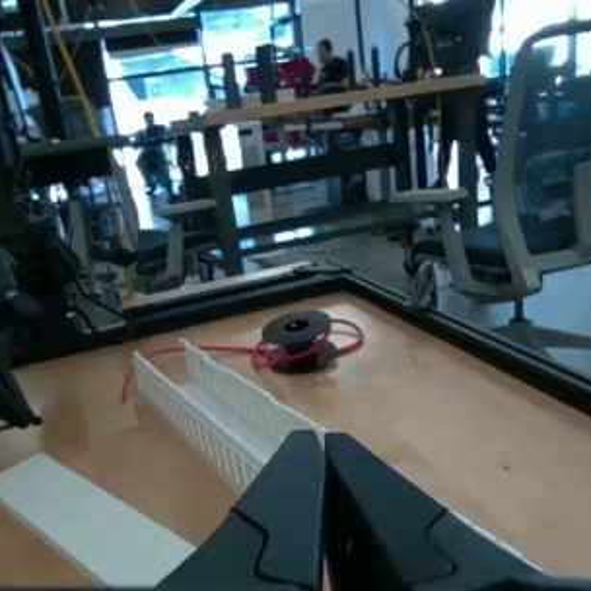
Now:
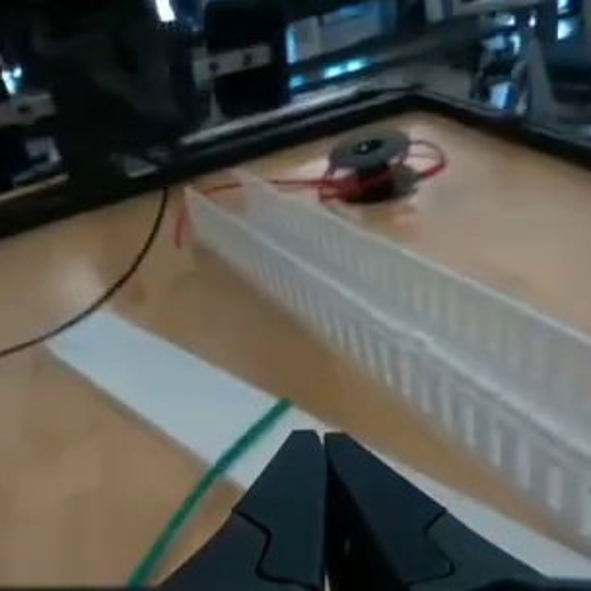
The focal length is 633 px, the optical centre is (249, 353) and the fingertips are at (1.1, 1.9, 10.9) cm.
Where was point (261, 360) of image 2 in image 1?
[183, 512]
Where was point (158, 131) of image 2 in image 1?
[109, 291]
